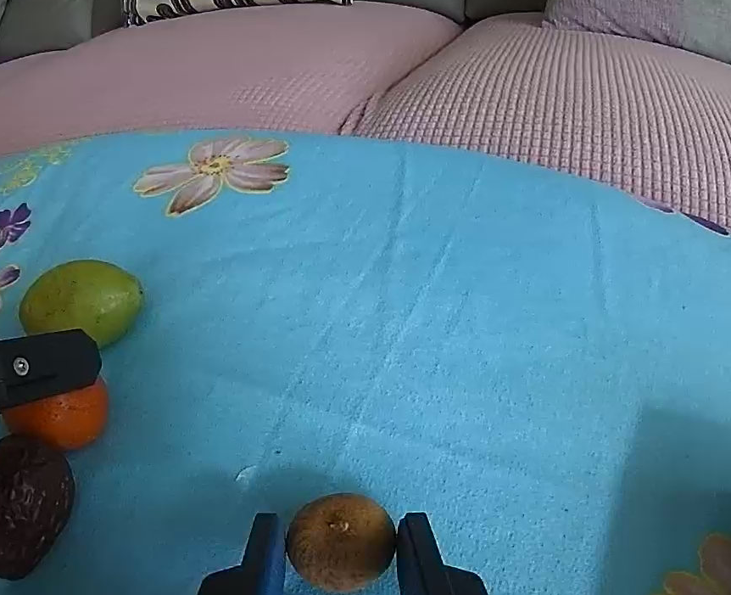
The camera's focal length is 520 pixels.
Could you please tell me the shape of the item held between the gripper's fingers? Round, like a ball
Is the distance from the camera to pixel x=685, y=226 smaller than the distance from the camera to the small brown longan-like fruit at x=340, y=542? (yes/no) No
From where the camera is, is the blue flowered cloth at x=466, y=322 the more distant one compared to pixel x=582, y=111? (yes/no) No
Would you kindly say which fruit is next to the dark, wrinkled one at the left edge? The orange fruit is next to the dark, wrinkled one.
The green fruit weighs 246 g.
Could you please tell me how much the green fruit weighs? 246 g
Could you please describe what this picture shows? A gripper holds a small round brown fruit over a blue flowered cloth, with green, orange and dark wrinkled fruits at the left and pink textured covers behind.
